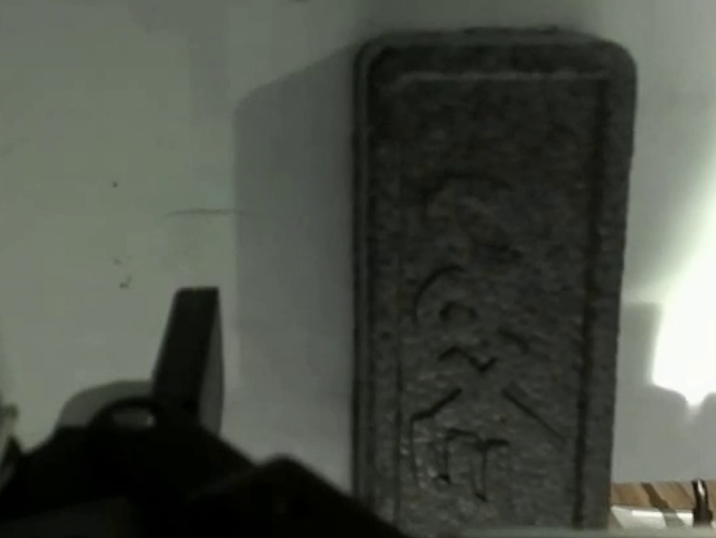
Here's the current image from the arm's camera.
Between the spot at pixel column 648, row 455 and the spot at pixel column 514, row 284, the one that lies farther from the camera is the spot at pixel column 648, row 455.
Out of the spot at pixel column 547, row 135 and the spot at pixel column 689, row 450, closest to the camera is the spot at pixel column 547, row 135.
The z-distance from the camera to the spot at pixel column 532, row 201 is 0.18 meters.
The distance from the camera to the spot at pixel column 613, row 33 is 0.20 meters.
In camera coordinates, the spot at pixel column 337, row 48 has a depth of 0.20 meters.
